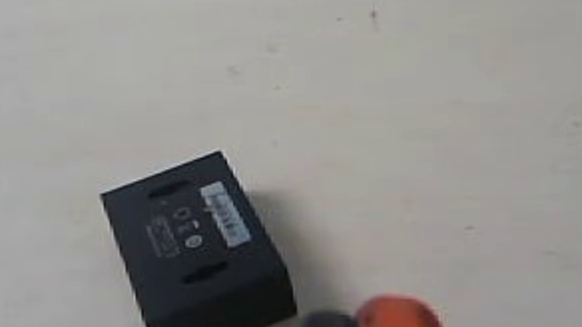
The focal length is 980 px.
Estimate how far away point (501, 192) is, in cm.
40.7
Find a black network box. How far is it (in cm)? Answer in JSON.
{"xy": [194, 252], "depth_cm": 36.8}
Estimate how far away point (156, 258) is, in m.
0.367
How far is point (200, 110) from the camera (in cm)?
48.9
